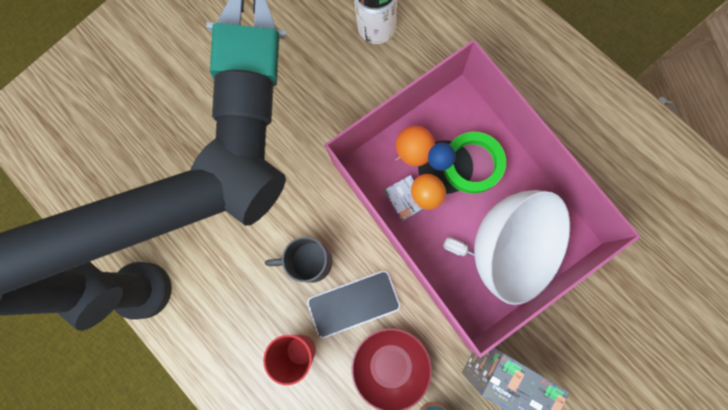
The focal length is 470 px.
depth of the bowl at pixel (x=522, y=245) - 81.6 cm
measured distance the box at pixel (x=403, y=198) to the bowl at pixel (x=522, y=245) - 22.1 cm
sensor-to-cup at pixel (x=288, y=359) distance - 80.5 cm
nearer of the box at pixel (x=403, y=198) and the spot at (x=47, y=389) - the box at pixel (x=403, y=198)
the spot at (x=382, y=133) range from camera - 87.3 cm
